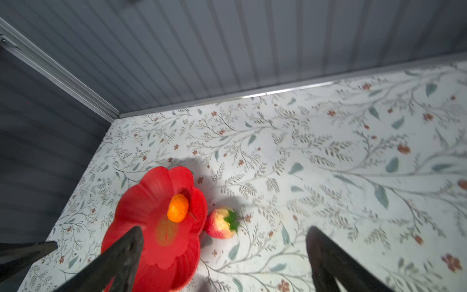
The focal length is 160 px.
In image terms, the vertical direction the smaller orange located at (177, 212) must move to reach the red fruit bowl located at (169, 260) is down.
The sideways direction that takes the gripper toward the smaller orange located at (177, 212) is left.
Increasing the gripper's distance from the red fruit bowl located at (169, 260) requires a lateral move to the right.
